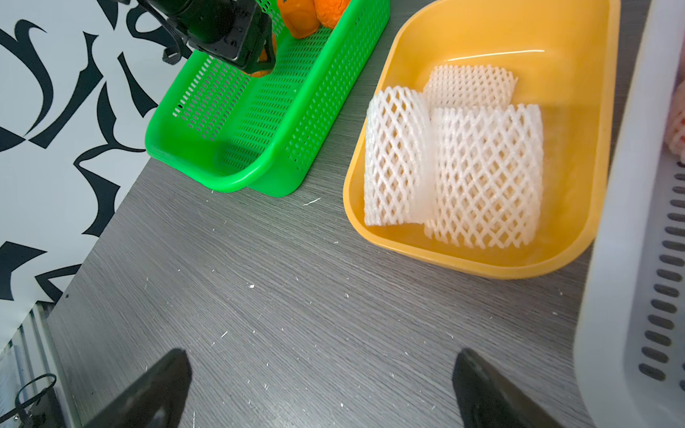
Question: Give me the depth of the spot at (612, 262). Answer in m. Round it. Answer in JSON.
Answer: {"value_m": 0.12}

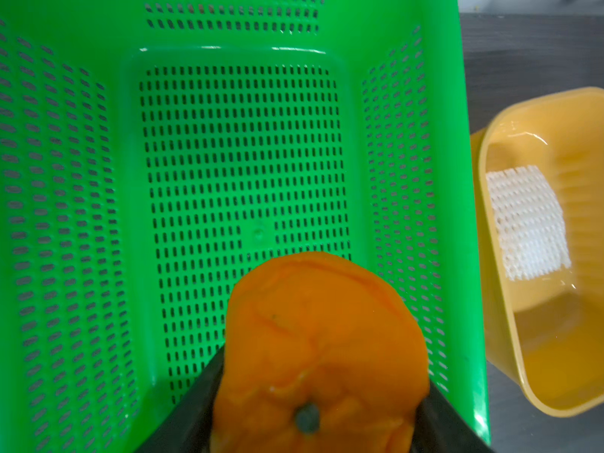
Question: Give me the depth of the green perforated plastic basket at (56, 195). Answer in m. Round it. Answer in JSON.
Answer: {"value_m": 0.16}

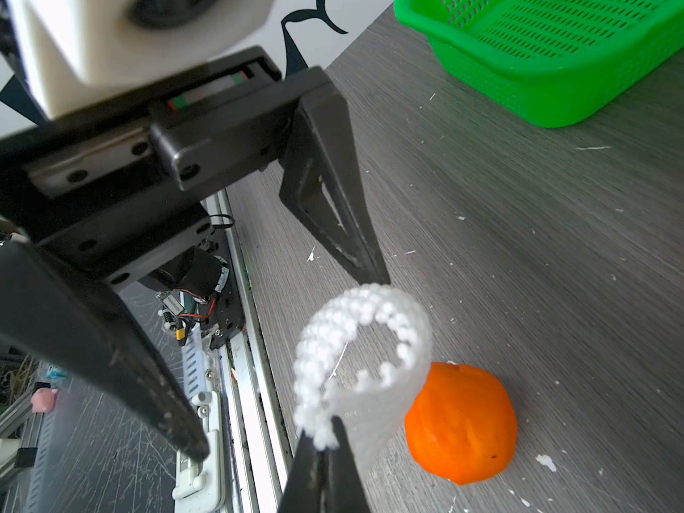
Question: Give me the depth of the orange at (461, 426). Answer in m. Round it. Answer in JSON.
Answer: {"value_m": 0.18}

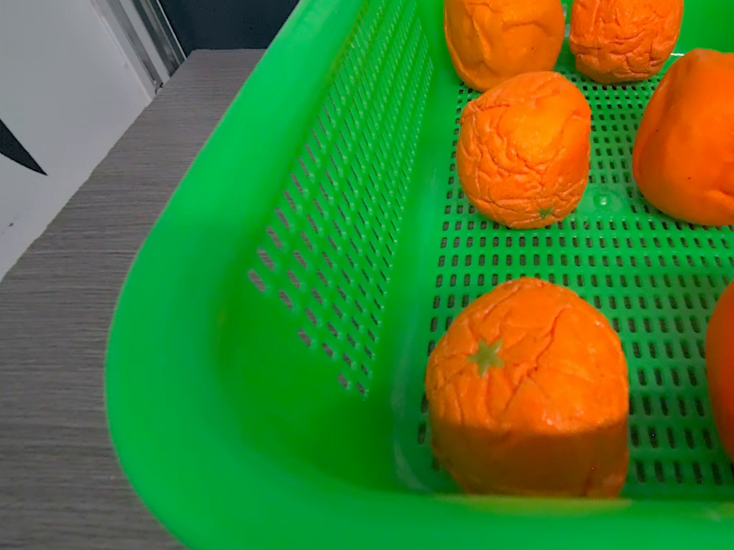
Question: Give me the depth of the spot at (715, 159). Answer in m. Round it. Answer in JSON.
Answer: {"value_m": 0.16}

